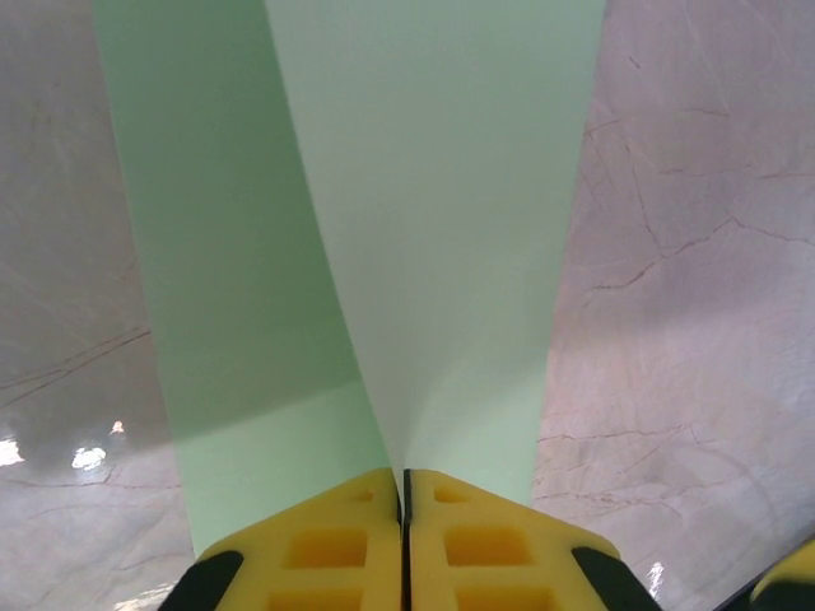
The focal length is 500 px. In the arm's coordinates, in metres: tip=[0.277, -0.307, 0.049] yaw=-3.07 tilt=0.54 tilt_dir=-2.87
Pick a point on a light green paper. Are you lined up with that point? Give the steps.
Light green paper: pixel (273, 423)
Where the gripper would land: (337, 418)
Error right in the image ≈ -0.015 m
Error up in the image ≈ 0.004 m
Image right, in the arm's axes = (cos(yaw), sin(yaw)) = (cos(-3.07), sin(-3.07)) = (-0.997, -0.072)
Image up, in the arm's axes = (-sin(yaw), cos(yaw)) = (0.072, -0.997)
Move = error right × image right + error up × image up = -0.015 × (-0.997, -0.072) + 0.004 × (0.072, -0.997) = (0.015, -0.003) m
Goal = tip + move = (0.277, -0.307) + (0.015, -0.003) = (0.292, -0.310) m
Distance to move = √(0.015² + (-0.003)²) = 0.015 m
Lined up (within 0.02 m)? 0.015 < 0.02, so yes
